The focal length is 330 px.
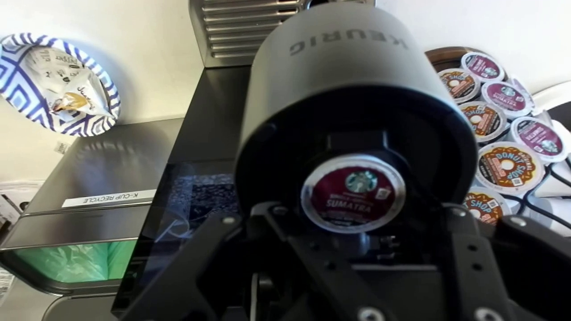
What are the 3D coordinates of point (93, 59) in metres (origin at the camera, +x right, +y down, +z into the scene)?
(-0.255, -0.134, 0.428)

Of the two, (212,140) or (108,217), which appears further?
(108,217)

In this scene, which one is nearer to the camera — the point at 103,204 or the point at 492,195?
the point at 492,195

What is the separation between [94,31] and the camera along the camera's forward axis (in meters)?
0.404

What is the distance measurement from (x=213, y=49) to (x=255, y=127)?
27.6 cm

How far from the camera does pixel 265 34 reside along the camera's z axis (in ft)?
1.215

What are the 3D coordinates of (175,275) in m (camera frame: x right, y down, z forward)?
(-0.031, 0.031, 0.090)

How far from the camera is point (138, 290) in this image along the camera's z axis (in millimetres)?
201

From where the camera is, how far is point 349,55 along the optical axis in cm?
14.3

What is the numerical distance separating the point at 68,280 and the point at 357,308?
0.497 m

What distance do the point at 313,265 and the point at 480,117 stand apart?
30.5 cm

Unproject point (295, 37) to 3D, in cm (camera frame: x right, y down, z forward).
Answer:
(0.4, -6.5, 17.2)

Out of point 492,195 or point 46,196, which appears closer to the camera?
point 492,195

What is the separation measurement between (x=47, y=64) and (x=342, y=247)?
0.452m

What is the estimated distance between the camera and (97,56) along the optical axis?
1.401ft

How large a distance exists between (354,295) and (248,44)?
35.1cm

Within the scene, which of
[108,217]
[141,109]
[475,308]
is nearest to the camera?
[475,308]

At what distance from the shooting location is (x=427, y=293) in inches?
3.40

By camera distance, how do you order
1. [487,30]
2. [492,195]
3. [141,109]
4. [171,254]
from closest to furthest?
[171,254] → [492,195] → [487,30] → [141,109]

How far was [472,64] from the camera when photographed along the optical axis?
38.5 cm

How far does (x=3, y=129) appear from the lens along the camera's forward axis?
0.512 m

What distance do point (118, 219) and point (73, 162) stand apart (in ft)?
0.522

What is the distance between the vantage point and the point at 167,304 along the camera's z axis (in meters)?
0.080
